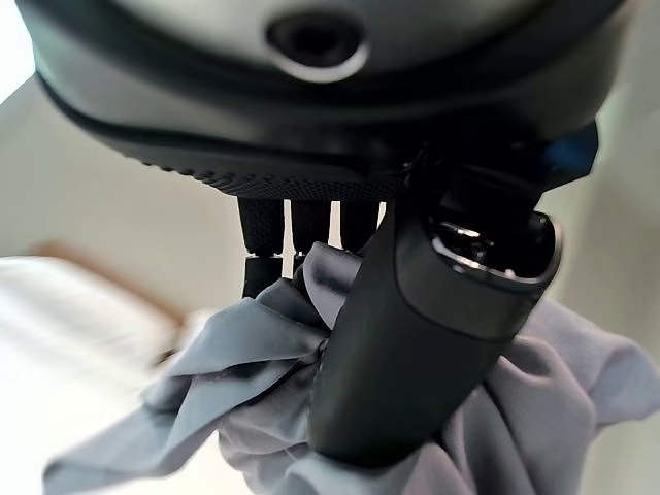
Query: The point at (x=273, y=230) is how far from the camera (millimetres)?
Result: Estimated at 141 mm.
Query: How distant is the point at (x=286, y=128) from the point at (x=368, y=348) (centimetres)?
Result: I get 4.9 cm.
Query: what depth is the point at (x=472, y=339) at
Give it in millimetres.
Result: 60 mm or so.
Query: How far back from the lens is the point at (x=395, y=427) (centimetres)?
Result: 7.7 cm, roughly.
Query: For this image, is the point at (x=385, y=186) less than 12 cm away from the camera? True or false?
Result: True.
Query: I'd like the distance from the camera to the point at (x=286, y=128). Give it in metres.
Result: Roughly 0.059 m from the viewpoint.
